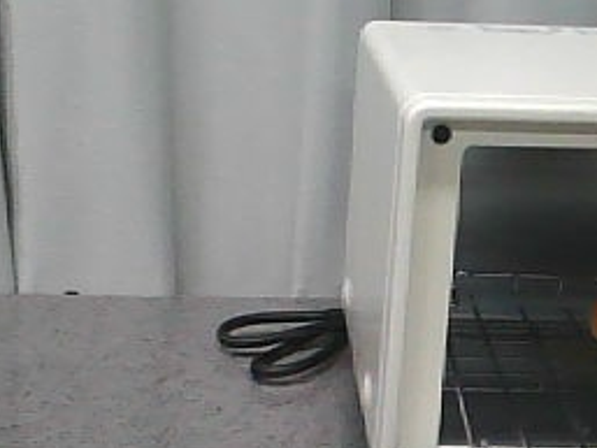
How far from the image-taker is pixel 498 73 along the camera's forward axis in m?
0.497

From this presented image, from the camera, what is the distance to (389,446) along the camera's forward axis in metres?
0.496

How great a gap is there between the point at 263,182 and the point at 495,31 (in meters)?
0.206

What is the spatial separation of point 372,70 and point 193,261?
0.840 feet

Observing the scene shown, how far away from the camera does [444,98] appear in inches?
17.74

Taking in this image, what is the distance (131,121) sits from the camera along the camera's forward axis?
2.380 ft

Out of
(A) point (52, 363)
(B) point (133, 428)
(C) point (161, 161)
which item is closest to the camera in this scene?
(B) point (133, 428)

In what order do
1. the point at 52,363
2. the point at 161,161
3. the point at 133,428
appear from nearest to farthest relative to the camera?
1. the point at 133,428
2. the point at 52,363
3. the point at 161,161

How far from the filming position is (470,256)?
0.669m

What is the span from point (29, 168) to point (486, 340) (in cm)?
30.8

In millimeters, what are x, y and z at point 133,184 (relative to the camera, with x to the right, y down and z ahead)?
(-106, -26, 740)

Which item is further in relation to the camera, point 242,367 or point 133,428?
point 242,367

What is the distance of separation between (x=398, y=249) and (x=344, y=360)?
23.5 cm

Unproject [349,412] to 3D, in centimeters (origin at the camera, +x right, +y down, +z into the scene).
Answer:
(2.8, 10.3, 62.7)

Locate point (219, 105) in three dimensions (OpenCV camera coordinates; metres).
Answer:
(-0.050, -0.076, 0.731)

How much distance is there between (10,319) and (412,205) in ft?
1.177

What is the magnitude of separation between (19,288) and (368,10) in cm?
29.4

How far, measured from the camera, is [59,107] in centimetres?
72.0

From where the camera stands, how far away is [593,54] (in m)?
0.552

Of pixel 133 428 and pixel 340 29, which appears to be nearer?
pixel 133 428

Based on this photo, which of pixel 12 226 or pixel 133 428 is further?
pixel 12 226

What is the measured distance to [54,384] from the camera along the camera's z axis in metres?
0.646

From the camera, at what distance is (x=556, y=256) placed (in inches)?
26.65
